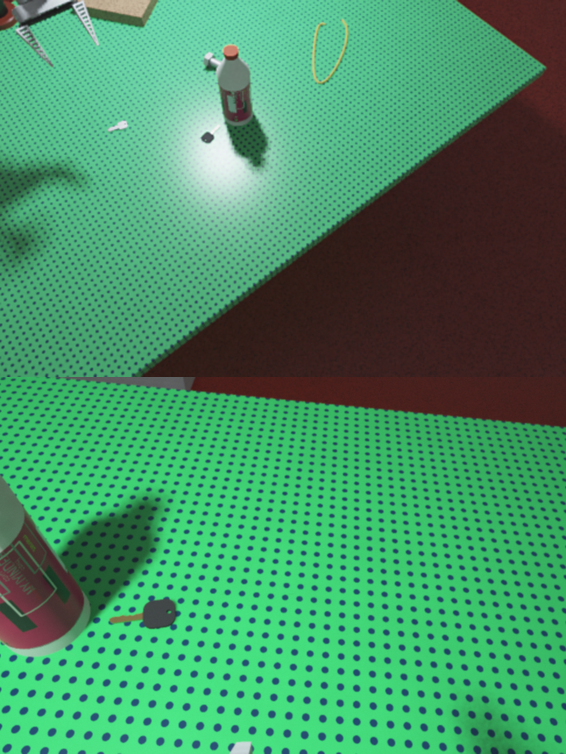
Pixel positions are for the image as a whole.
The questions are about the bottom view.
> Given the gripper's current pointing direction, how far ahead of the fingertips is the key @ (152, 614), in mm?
About 257mm along the axis.
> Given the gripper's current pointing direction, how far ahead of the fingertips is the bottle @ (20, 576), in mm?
About 180mm along the axis.
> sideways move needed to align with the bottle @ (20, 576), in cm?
About 22.3cm to the left, I think.
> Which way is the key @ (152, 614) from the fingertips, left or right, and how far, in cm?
It comes to 17.2cm to the left.
